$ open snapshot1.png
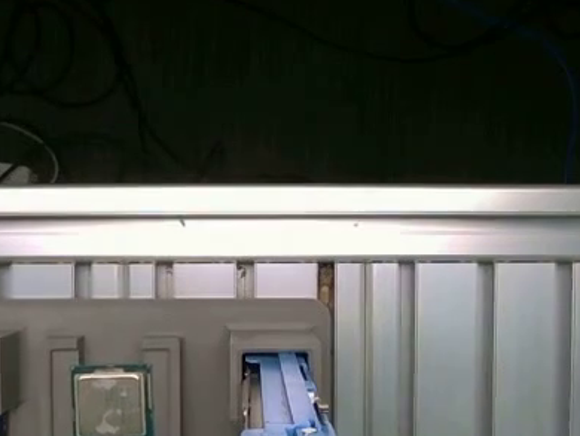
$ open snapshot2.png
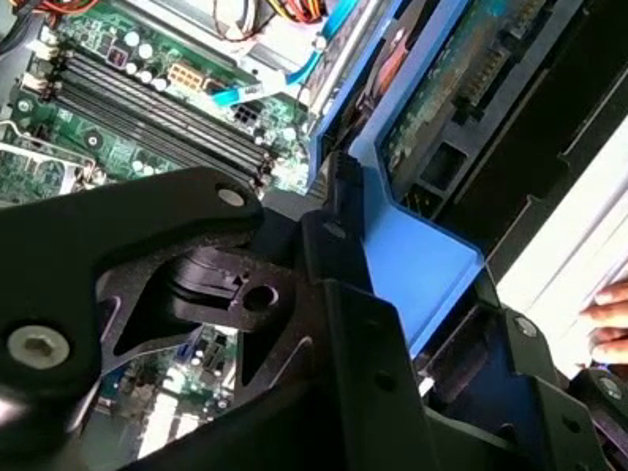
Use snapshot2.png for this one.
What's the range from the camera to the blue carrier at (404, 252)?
The blue carrier at (404, 252) sits about 13.2 centimetres away.
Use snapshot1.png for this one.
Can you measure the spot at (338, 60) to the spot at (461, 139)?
Somewhere around 28.4 centimetres.
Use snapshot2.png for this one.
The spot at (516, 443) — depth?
Its depth is about 9.4 centimetres.
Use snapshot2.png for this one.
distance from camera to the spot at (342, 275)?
The camera is 10.6 centimetres from the spot at (342, 275).
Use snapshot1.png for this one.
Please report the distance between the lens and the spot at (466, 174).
It's roughly 117.1 centimetres from the lens.
